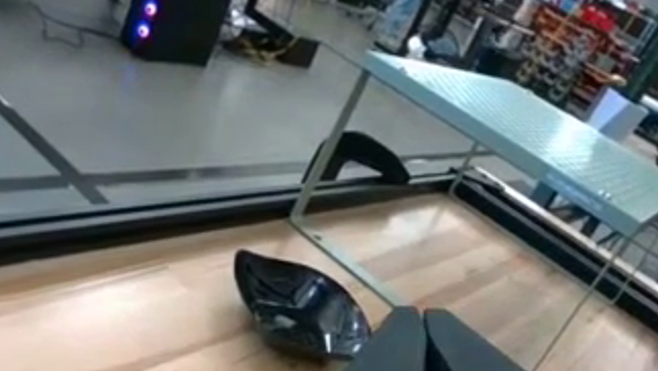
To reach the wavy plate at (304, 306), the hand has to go left.
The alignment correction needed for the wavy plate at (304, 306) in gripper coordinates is 0.052 metres to the left and 0.132 metres down.
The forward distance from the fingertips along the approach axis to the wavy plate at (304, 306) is 0.277 metres.
